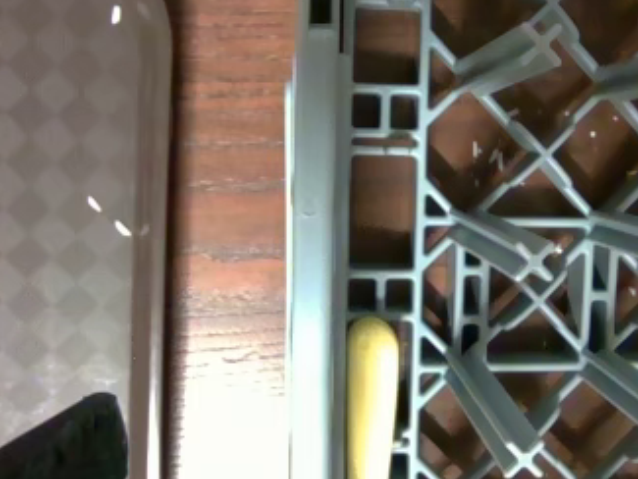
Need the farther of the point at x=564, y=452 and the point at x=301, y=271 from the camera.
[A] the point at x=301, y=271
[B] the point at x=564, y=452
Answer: [B] the point at x=564, y=452
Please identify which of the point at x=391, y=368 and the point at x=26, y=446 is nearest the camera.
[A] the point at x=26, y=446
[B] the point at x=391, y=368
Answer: [A] the point at x=26, y=446
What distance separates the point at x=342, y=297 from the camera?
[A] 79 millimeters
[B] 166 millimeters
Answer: [B] 166 millimeters
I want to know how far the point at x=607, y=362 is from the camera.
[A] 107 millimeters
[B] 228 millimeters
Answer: [B] 228 millimeters
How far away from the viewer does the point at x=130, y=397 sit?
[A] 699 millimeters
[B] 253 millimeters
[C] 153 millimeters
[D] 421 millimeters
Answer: [B] 253 millimeters
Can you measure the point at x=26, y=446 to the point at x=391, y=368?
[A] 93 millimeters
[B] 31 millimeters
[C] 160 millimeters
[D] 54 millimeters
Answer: [C] 160 millimeters
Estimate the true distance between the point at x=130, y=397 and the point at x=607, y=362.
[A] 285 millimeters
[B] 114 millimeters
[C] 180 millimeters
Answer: [C] 180 millimeters
